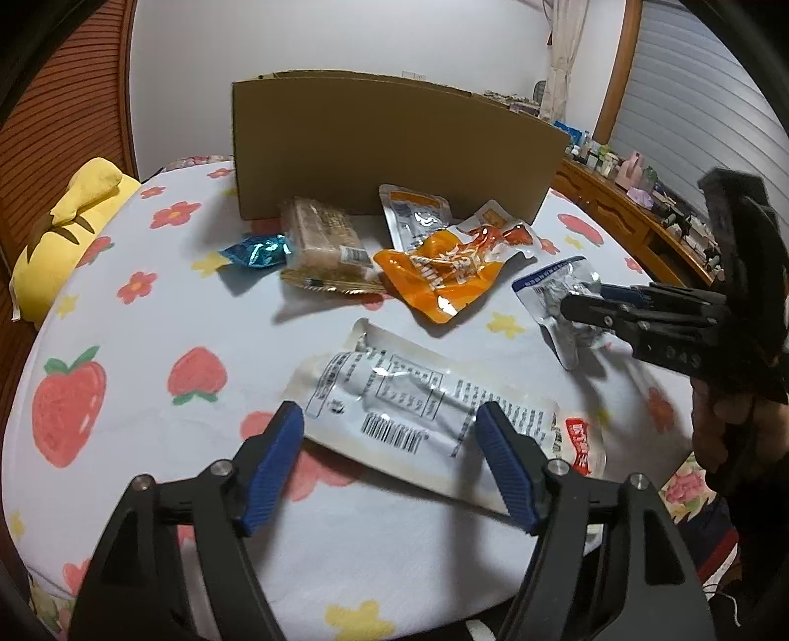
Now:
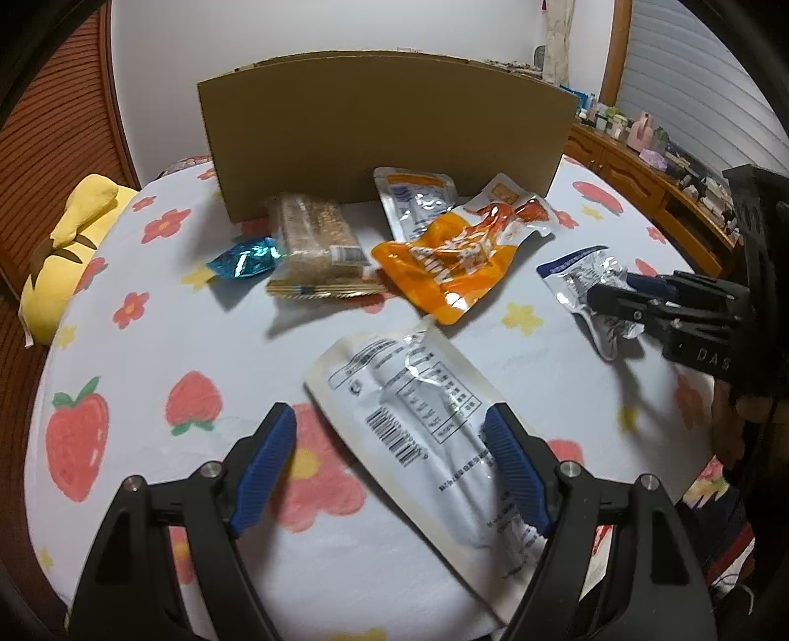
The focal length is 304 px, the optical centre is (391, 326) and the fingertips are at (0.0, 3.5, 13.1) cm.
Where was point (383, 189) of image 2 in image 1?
[386, 203]
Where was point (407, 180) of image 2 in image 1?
[408, 199]
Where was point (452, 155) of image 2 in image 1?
[450, 179]
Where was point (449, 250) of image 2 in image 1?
[443, 261]
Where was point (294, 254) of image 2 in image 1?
[307, 249]
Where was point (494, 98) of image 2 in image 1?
[493, 132]
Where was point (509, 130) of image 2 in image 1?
[504, 161]
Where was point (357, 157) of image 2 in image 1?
[366, 172]
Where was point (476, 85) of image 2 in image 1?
[476, 118]
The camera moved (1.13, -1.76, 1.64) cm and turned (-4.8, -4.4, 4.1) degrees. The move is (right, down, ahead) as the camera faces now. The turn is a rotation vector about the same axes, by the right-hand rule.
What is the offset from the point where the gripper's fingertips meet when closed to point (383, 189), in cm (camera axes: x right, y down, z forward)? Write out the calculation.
In image 1: (386, 203)
Lens distortion: small
With the camera's turn undone = (386, 203) rotated by (4.8, 4.4, -4.1) degrees = (400, 172)
Shift in x = 400 - 383 = 17 px
Pixels from centre = 400 - 391 = 9 px
Depth = (focal length · move right - pixels from centre · move ahead) / shift = (304 · 1.13 - 9 · 1.64) / 17 = (343.52 - 14.76) / 17 = 328.76 / 17 = 19.3 cm
Right of the camera ≈ -0.6 cm
Down from the camera ≈ -9.5 cm
Offset = (right, down, depth) - fingertips = (-0.6, -9.5, 19.3) - (0.0, 3.5, 13.1) = (-0.6, -13.0, 6.2) cm
Would the fingertips close on that exact spot? no
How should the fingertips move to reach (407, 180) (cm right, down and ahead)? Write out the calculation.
In image 1: (408, 199)
Lens distortion: too large to triangulate
Estimated depth ≈ 20.9 cm
Right of the camera ≈ 1.2 cm
Down from the camera ≈ -11.0 cm
Offset = (right, down, depth) - fingertips = (1.2, -11.0, 20.9) - (0.0, 3.5, 13.1) = (1.2, -14.5, 7.8) cm
Would the fingertips close on that exact spot? no
